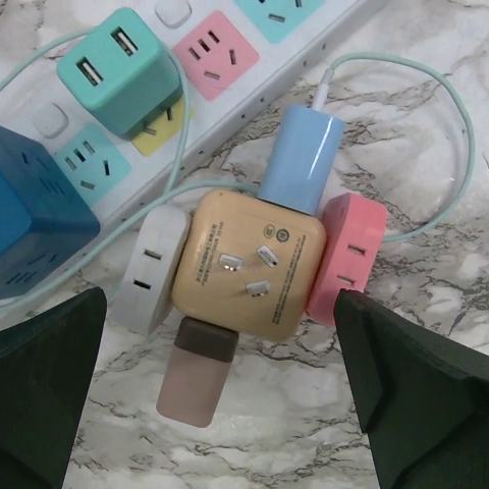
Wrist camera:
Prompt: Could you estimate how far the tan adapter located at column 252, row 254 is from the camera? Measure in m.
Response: 0.167 m.

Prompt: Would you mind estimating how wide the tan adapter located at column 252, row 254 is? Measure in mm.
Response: 56 mm.

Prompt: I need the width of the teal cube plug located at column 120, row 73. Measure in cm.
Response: 3.9 cm.

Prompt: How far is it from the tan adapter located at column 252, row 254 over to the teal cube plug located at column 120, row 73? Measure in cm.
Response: 8.8 cm.

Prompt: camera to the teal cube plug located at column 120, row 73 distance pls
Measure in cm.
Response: 15.5 cm.

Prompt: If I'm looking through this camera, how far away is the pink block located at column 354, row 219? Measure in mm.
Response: 157 mm.

